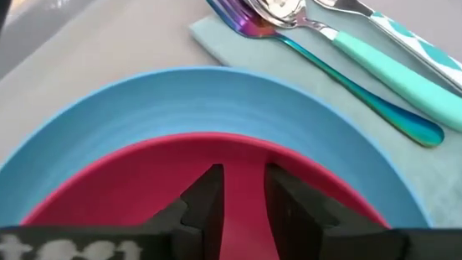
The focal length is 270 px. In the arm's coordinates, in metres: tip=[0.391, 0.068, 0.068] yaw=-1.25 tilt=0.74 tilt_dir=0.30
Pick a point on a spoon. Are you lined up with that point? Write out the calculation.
Spoon: at (287, 0)
Where the gripper would land if it went straight down: (236, 199)
Error right in the image ≈ 0.044 m
Error up in the image ≈ 0.151 m
Image right, in the arm's axes = (cos(yaw), sin(yaw)) = (cos(-1.25), sin(-1.25)) = (0.315, -0.949)
Image up, in the arm's axes = (-sin(yaw), cos(yaw)) = (0.949, 0.315)
Move = error right × image right + error up × image up = 0.044 × (0.315, -0.949) + 0.151 × (0.949, 0.315) = (0.157, 0.006) m
Target = tip + move = (0.391, 0.068) + (0.157, 0.006) = (0.548, 0.074) m
Length of the move = √(0.157² + 0.006²) = 0.157 m
Lined up (within 0.02 m)? 0.157 ≥ 0.02, so no
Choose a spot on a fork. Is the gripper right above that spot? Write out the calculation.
Fork: at (304, 46)
Where the gripper would land if it went straight down: (236, 199)
Error right in the image ≈ 0.054 m
Error up in the image ≈ 0.113 m
Image right, in the arm's axes = (cos(yaw), sin(yaw)) = (cos(-1.25), sin(-1.25)) = (0.315, -0.949)
Image up, in the arm's axes = (-sin(yaw), cos(yaw)) = (0.949, 0.315)
Move = error right × image right + error up × image up = 0.054 × (0.315, -0.949) + 0.113 × (0.949, 0.315) = (0.124, -0.016) m
Target = tip + move = (0.391, 0.068) + (0.124, -0.016) = (0.515, 0.052) m
Length of the move = √(0.124² + (-0.016)²) = 0.125 m
Lined up (within 0.02 m)? 0.125 ≥ 0.02, so no
